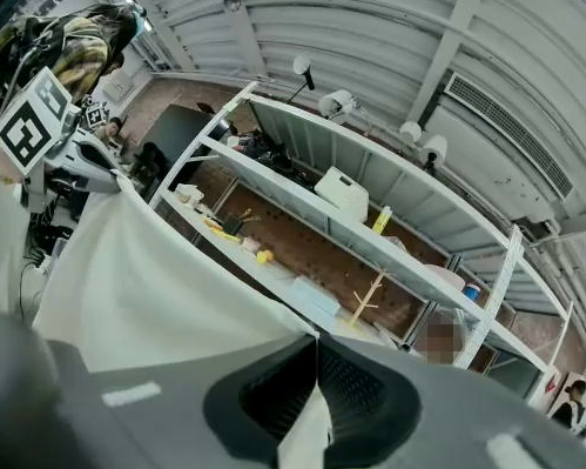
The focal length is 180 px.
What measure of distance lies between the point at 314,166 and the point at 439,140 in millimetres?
946

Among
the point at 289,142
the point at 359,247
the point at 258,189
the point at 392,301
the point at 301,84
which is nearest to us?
the point at 359,247

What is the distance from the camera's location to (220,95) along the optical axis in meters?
2.071

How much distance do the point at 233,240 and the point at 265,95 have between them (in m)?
1.937

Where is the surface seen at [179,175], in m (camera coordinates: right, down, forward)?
(-0.850, -0.438, 1.210)

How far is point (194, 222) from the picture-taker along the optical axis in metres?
0.889

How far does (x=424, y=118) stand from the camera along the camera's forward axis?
108.9cm

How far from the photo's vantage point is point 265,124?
1.283m

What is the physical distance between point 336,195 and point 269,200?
80.3cm

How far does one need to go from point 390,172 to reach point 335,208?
434mm

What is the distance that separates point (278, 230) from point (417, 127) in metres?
1.223

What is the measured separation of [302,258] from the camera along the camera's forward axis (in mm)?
1388

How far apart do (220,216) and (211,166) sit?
59.9 cm

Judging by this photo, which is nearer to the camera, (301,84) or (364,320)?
(364,320)

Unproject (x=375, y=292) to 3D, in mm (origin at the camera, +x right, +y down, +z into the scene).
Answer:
(625, 442, 1217)

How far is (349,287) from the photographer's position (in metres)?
1.263

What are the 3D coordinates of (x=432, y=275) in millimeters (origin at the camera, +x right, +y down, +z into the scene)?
(593, 171, 602)

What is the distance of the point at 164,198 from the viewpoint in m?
0.986

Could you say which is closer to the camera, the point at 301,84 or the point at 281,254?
the point at 281,254

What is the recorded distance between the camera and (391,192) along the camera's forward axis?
101.3 centimetres

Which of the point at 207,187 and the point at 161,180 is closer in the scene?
the point at 161,180

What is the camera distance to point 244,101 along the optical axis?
3.338 feet

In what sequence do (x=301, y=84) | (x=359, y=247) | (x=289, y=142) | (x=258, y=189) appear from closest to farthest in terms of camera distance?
(x=359, y=247) → (x=289, y=142) → (x=258, y=189) → (x=301, y=84)
